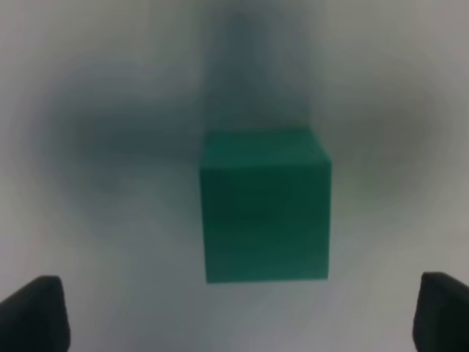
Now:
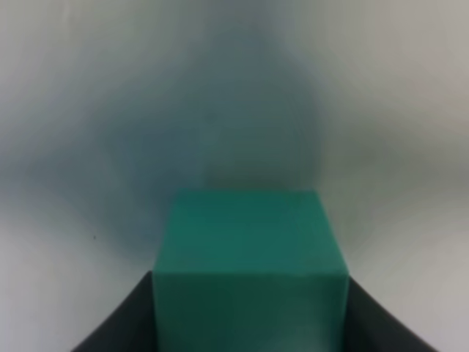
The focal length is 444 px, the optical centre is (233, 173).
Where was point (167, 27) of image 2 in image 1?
[223, 18]
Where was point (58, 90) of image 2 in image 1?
[130, 54]
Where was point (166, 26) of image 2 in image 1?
[222, 18]
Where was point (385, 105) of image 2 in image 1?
[374, 102]
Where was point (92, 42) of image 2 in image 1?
[165, 21]
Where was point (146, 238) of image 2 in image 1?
[173, 186]
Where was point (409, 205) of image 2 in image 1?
[382, 185]
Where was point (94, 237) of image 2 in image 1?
[132, 179]
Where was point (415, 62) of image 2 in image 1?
[398, 72]
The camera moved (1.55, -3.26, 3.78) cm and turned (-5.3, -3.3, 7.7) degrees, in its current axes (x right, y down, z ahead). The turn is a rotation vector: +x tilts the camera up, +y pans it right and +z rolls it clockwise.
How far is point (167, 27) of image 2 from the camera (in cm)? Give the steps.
Match in image 1: (223, 18)
Lens distortion: small
With the camera's turn undone = (223, 18) rotated by (5.3, 3.3, -7.7) degrees = (224, -28)
Parallax in x = 224 − 167 = 57 px
Pixels from centre = 224 − 233 = -9 px
Depth = (focal length × move right − pixels from centre × move ahead) ÷ parallax = (444 × 1.55 − (-9) × 3.78) ÷ 57 = (688.2 − (-34.02)) ÷ 57 = 722.22 ÷ 57 = 12.7 cm
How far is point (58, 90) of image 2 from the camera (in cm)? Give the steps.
Match in image 1: (130, 54)
Lens distortion: small
With the camera's turn undone = (130, 54) rotated by (5.3, 3.3, -7.7) degrees = (136, 24)
Parallax in x = 136 − 58 = 78 px
Pixels from centre = 136 − 233 = -97 px
Depth = (focal length × move right − pixels from centre × move ahead) ÷ parallax = (444 × 1.55 − (-97) × 3.78) ÷ 78 = (688.2 − (-366.66)) ÷ 78 = 1054.86 ÷ 78 = 13.5 cm
